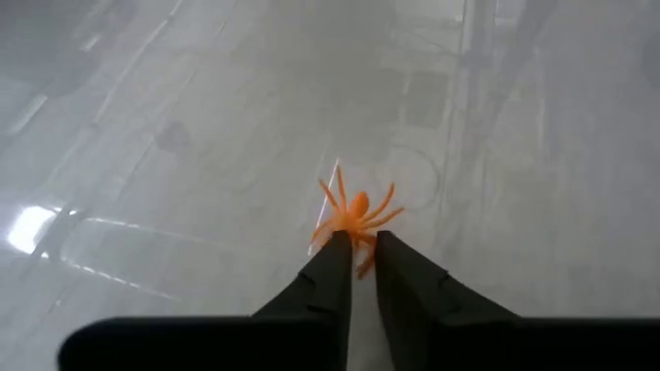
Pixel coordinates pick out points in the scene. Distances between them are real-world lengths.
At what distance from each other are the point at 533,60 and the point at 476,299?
4.50 inches

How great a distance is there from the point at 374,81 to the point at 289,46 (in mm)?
45

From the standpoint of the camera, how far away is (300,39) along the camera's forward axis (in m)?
0.154

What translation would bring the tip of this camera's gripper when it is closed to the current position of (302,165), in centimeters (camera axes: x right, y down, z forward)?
(-2.1, -2.8, 1.4)

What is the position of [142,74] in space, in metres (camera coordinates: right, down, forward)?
(-0.089, -0.053, 0.155)

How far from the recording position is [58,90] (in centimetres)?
15.7

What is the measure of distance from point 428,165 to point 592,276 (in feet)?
0.191

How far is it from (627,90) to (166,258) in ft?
0.580

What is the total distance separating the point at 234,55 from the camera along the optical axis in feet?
0.504

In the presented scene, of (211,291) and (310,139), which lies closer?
(211,291)

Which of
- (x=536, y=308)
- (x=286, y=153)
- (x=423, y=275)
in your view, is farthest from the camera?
(x=286, y=153)

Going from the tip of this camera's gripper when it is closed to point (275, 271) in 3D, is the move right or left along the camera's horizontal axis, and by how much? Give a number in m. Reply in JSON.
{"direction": "left", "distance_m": 0.028}

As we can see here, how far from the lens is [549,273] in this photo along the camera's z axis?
0.322 feet

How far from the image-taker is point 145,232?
118 mm

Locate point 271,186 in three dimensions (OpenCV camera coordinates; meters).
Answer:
(-0.022, -0.001, 0.121)

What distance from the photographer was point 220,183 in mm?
124

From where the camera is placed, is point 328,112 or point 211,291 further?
point 328,112

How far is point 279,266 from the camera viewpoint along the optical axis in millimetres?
108

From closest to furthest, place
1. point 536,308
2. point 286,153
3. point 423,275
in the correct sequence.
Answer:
point 423,275, point 536,308, point 286,153

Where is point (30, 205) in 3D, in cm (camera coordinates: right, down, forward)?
(-11.8, 0.7, 12.9)

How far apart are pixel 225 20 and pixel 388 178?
0.119 meters

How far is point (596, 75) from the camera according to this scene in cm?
12.7

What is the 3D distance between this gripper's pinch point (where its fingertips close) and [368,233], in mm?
5

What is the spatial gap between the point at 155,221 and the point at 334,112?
78mm

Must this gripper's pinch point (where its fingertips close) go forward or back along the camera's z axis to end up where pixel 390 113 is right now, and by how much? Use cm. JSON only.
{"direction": "forward", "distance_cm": 2.0}

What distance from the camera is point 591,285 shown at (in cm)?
9.5

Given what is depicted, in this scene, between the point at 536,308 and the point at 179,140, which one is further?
the point at 179,140
